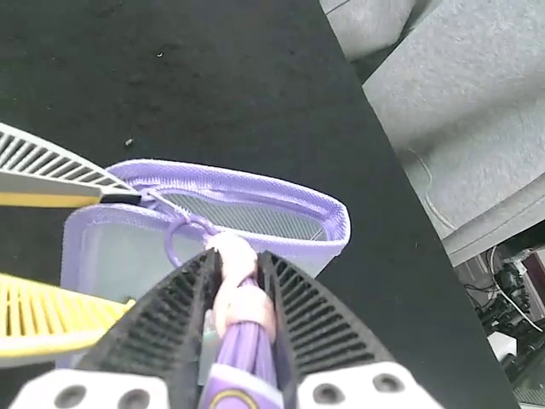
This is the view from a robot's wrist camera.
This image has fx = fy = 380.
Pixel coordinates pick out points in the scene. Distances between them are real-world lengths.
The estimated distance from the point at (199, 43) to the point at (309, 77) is 11.5 centimetres.
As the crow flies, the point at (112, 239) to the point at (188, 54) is 23.0 centimetres.
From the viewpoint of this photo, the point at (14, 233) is 26.1 centimetres away.
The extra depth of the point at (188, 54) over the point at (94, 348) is 26.4 centimetres.
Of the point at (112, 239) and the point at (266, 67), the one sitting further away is the point at (266, 67).
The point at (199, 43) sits 35.7 centimetres from the camera.
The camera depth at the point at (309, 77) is 39.9 centimetres.
